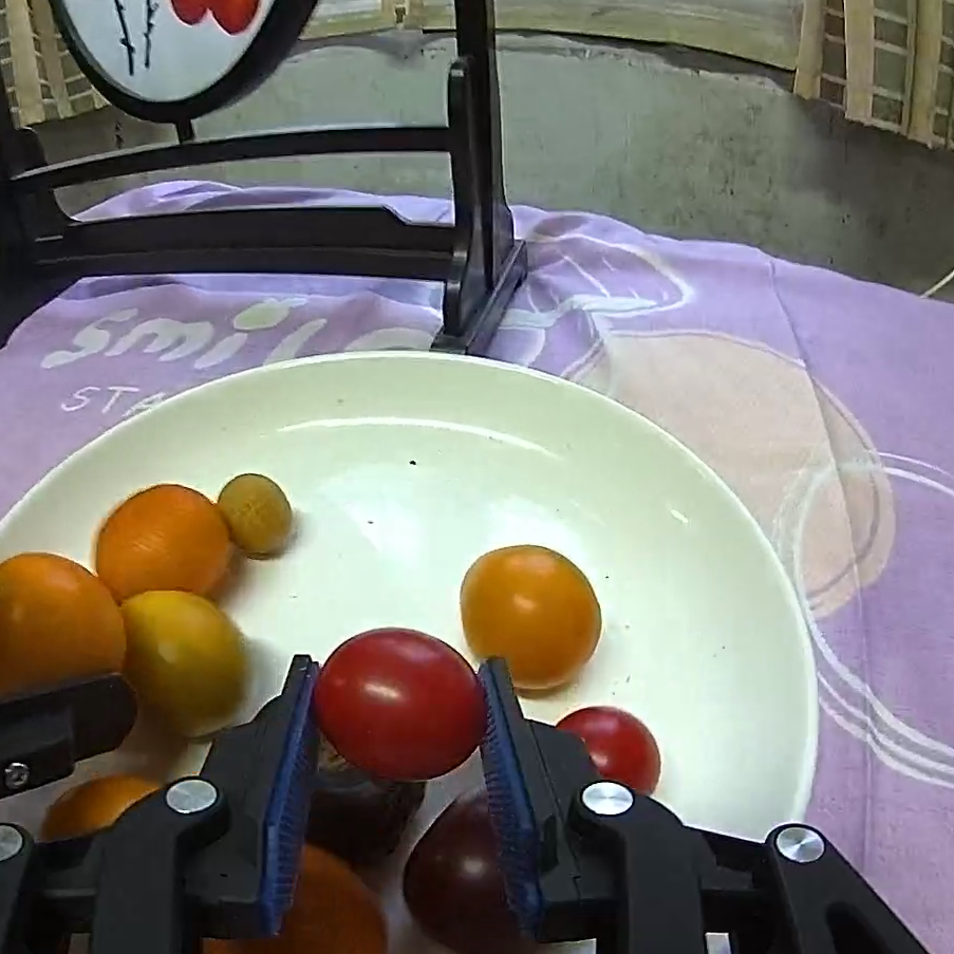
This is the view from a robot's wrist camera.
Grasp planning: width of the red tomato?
0.029 m
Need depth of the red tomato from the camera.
0.104 m
